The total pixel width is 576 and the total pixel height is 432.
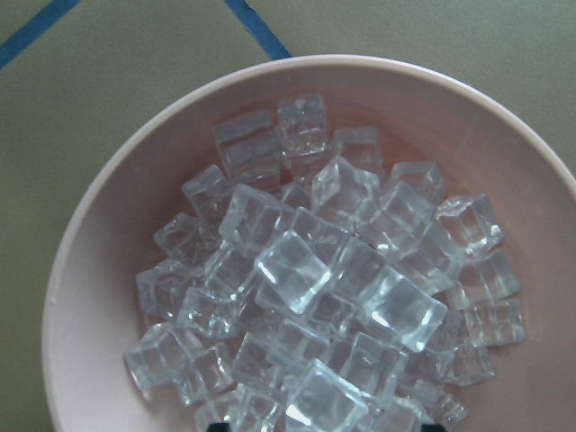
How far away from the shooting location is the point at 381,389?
0.180 m

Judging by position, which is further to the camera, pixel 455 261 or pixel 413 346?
pixel 455 261

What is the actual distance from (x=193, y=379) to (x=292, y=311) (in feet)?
0.199

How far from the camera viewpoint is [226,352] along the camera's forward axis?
19.3cm

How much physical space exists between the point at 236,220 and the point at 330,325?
6.0cm

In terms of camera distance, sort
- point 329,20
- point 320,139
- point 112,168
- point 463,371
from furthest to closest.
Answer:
point 329,20, point 463,371, point 320,139, point 112,168

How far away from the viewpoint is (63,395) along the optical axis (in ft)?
0.476

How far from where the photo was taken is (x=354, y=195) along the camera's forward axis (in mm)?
173

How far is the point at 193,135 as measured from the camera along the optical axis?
0.159m

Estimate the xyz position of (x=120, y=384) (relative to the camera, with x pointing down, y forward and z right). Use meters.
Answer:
(0.072, 0.175, -0.071)

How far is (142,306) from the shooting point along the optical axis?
19.2 centimetres

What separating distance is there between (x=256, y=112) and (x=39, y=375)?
20.5 cm

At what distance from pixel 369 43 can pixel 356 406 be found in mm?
189

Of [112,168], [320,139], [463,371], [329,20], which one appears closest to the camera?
[112,168]

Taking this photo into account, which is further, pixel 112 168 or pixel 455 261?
pixel 455 261

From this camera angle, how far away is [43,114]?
236mm

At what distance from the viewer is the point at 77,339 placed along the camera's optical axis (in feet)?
0.505

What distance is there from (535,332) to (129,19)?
0.855 ft

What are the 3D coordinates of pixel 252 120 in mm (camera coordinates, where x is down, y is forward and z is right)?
(-38, 166, -15)

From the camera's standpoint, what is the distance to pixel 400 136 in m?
0.186

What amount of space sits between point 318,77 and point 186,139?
54 mm

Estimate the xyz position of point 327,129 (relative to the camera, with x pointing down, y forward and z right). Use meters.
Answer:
(-0.036, 0.173, 0.016)

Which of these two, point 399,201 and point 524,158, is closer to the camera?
point 524,158
